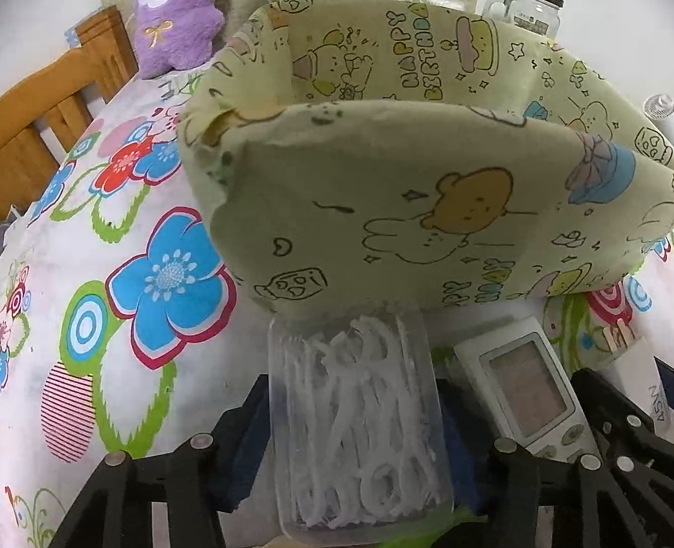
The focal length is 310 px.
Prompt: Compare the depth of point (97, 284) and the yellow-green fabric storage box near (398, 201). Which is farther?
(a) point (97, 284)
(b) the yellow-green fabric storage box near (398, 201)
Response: (a) point (97, 284)

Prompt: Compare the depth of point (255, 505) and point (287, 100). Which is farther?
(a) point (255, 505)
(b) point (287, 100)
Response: (b) point (287, 100)

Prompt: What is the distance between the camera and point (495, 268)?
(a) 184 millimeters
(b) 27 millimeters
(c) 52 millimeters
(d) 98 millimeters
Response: (d) 98 millimeters

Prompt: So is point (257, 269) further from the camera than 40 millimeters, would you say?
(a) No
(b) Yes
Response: (b) Yes

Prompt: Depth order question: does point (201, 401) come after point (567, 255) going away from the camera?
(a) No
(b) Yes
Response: (b) Yes

